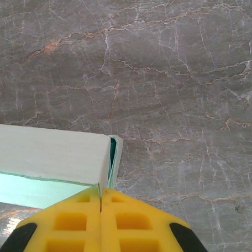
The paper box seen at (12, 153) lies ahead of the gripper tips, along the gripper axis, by 2.0 centimeters.
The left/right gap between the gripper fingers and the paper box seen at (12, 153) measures 4.5 centimeters left.
